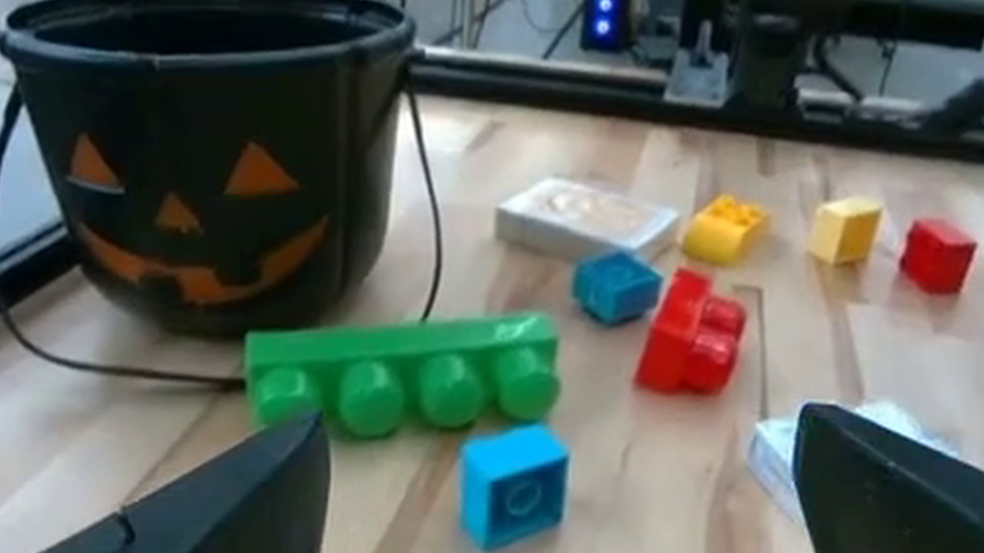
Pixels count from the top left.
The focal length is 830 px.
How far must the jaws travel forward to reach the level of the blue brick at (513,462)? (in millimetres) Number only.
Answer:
150
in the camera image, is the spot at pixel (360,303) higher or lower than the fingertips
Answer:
higher
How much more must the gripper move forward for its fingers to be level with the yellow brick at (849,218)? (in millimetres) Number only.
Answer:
377
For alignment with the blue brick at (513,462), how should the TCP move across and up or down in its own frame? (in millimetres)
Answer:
left 4, then down 95
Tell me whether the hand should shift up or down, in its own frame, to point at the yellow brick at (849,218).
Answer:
down
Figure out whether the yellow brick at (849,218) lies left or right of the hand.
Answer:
right
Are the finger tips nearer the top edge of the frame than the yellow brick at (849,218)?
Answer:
no
